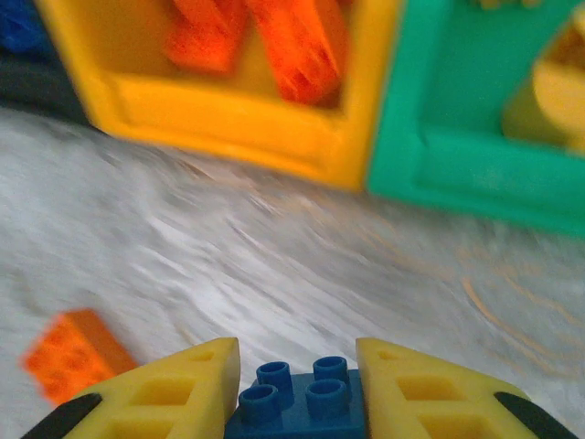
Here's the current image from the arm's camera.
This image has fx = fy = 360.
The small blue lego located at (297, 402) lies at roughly 8.3cm from the camera.
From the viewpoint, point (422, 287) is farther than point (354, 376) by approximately 6.7cm.
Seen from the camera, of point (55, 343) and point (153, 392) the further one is point (55, 343).
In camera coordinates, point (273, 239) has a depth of 16.9cm.
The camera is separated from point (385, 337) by 15.3cm.
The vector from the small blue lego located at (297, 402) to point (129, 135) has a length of 13.0cm.
